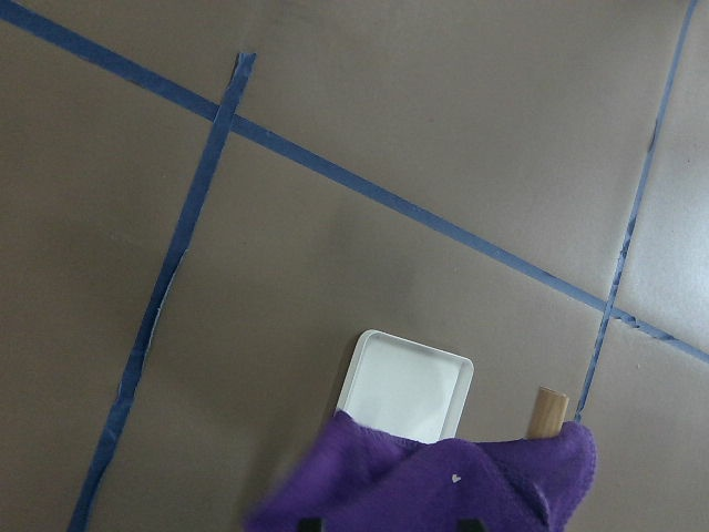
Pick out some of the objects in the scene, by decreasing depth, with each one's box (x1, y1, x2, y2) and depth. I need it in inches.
- white square tray: [337, 330, 473, 443], 14.5 in
- wooden block: [526, 387, 568, 439], 10.0 in

